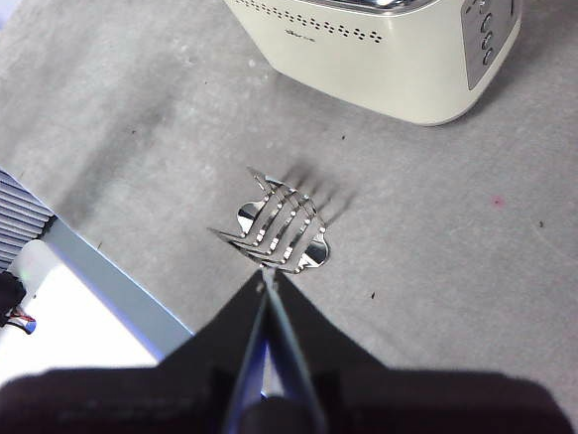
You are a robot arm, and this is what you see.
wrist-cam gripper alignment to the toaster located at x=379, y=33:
7.6 cm right, 6.4 cm up
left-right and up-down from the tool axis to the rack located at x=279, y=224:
1.1 cm right, 12.8 cm down
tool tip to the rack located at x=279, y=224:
34.6 cm
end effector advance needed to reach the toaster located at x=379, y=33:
22.4 cm
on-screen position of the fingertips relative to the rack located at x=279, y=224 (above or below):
below
